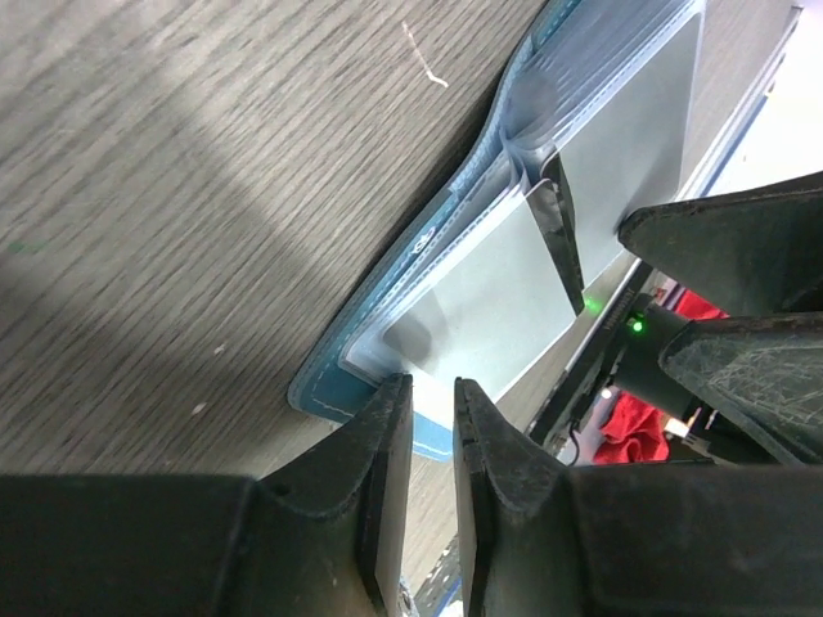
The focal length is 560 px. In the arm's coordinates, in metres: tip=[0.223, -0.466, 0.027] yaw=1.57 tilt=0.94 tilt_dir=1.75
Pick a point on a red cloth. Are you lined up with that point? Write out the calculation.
Red cloth: at (632, 429)
Where the gripper would land if it went straight down: (420, 374)
Error right in the image ≈ 0.253 m
Error up in the image ≈ -0.280 m
Image right, in the arm's axes = (cos(yaw), sin(yaw)) = (cos(1.57), sin(1.57)) = (0.001, 1.000)
Image up, in the arm's axes = (-sin(yaw), cos(yaw)) = (-1.000, 0.001)
Move = error right · image right + error up · image up = 0.253 · (0.001, 1.000) + (-0.280) · (-1.000, 0.001) = (0.280, 0.253) m
Goal = tip + move = (0.223, -0.466) + (0.280, 0.253) = (0.503, -0.213) m
Length of the move = √(0.280² + 0.253²) = 0.377 m
Lined up (within 0.02 m)? 0.377 ≥ 0.02, so no
